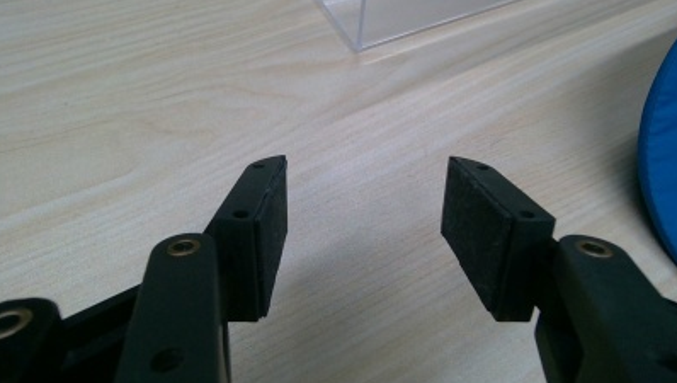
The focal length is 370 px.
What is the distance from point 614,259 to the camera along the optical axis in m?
0.066

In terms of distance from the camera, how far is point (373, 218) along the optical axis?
13.7 centimetres

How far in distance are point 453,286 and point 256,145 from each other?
0.303 feet

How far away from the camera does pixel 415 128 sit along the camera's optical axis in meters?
0.159

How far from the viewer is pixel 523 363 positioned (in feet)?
0.374

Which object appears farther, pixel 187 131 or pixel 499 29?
pixel 499 29

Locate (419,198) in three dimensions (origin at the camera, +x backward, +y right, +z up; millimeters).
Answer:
(-141, 31, -3)

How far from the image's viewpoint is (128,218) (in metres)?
0.133

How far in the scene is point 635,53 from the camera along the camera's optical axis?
19.2cm

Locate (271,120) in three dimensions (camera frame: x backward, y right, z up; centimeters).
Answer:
(-15.8, -2.9, 3.1)

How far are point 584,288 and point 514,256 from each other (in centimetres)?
1.6

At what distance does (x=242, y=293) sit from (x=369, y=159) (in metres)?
0.088

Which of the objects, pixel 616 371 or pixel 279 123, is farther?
pixel 279 123

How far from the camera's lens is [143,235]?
0.428ft

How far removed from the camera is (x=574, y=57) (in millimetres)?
188

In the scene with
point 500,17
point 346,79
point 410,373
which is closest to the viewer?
point 410,373

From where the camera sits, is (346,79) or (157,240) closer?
(157,240)

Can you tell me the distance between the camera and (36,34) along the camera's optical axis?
177 millimetres

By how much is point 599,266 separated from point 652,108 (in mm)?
102

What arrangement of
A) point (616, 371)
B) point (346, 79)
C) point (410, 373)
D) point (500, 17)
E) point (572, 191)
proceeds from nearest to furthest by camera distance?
1. point (616, 371)
2. point (410, 373)
3. point (572, 191)
4. point (346, 79)
5. point (500, 17)

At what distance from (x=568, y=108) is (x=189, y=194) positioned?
171mm

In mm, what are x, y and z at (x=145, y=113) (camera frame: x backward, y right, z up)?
(-157, -82, 33)

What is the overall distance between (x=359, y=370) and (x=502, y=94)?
13.6cm
